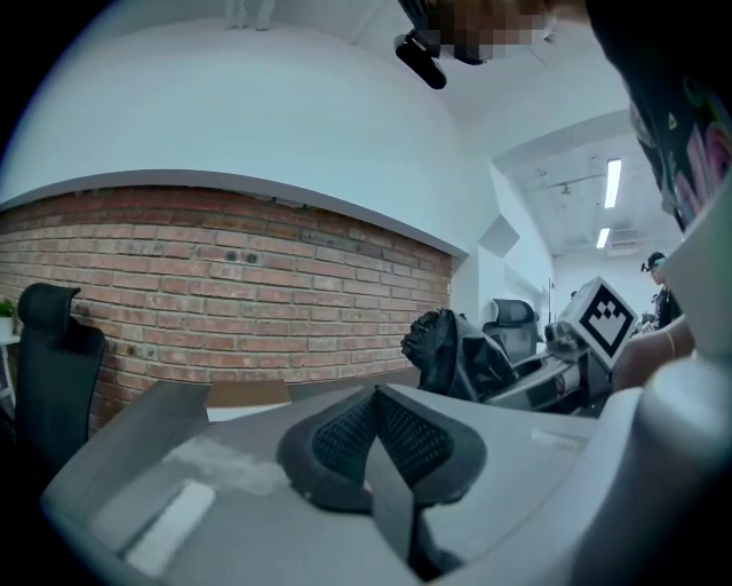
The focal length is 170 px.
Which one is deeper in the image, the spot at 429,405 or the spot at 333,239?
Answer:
spot at 333,239
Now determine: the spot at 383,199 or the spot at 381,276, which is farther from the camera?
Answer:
spot at 381,276
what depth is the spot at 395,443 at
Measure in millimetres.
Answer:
77
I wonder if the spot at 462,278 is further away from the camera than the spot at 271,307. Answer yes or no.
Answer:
Yes
